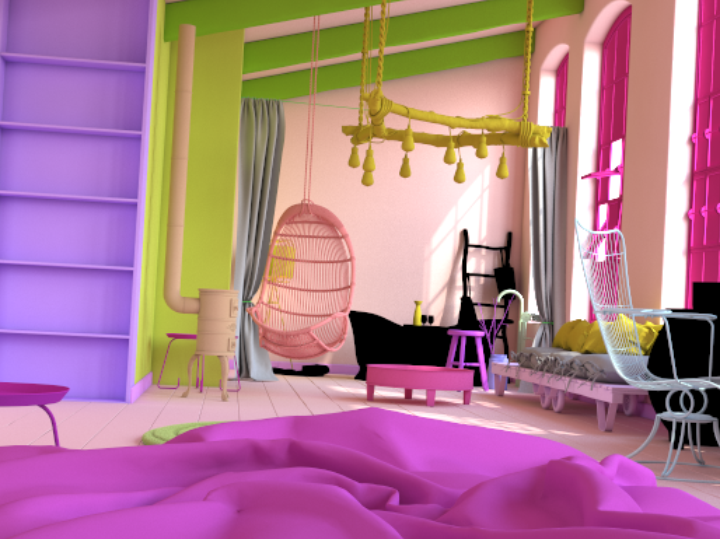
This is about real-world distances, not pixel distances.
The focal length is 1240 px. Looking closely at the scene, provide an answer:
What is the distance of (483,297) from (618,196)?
2615 millimetres

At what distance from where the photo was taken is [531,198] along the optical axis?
41.2 feet

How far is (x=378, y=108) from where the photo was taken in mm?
9242

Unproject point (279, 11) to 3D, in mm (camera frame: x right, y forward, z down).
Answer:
(-642, 9996, -2064)

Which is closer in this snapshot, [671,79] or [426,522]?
[426,522]

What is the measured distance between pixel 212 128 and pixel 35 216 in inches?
97.2

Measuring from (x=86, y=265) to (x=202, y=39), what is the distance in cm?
308

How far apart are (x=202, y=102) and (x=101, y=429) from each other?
184 inches

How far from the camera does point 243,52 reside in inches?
430

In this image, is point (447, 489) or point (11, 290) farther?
point (11, 290)

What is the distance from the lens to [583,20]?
40.5ft

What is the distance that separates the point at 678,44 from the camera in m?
9.70

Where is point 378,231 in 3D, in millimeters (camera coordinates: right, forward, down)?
(221, 14289, -434)

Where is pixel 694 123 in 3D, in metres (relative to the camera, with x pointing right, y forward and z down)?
(2.63, 9.68, -1.15)

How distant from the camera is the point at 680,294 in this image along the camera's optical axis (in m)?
9.64

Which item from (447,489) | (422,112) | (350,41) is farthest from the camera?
(350,41)

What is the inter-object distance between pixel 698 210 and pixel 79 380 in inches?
189

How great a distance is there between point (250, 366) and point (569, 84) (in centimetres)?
435

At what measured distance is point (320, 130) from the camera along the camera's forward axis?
1426 centimetres

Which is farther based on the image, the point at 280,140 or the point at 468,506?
the point at 280,140

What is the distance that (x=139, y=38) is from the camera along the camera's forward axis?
890cm

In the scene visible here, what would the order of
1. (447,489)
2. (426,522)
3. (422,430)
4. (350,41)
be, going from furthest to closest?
(350,41) → (422,430) → (447,489) → (426,522)

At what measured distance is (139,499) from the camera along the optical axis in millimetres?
1978
